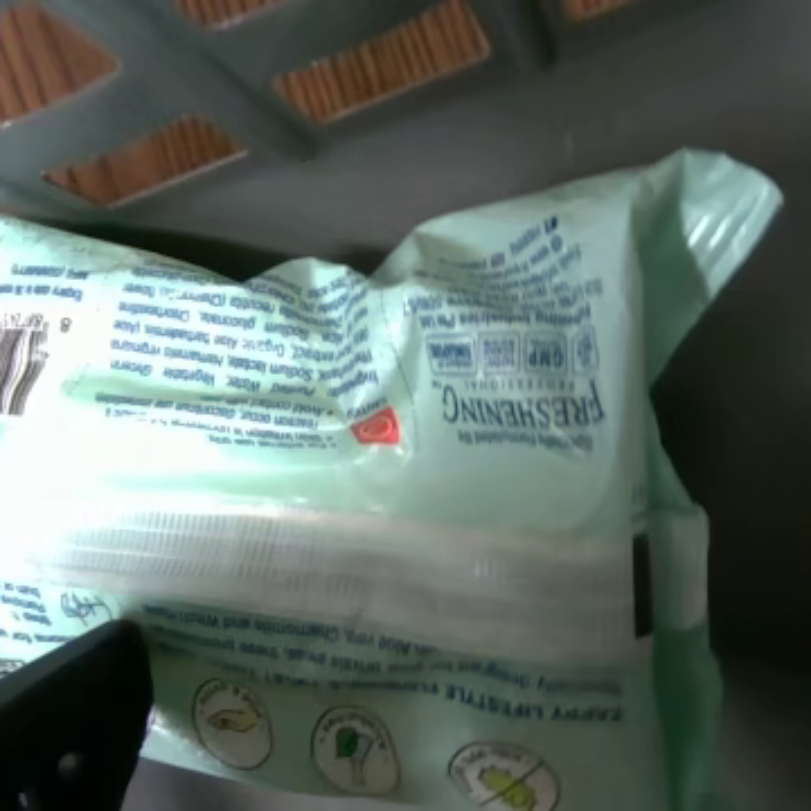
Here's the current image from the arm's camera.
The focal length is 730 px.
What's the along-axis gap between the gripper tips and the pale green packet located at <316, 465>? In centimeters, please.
around 1.0 cm

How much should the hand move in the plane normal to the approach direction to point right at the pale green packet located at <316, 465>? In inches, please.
left: 1.0 in; up: 1.0 in

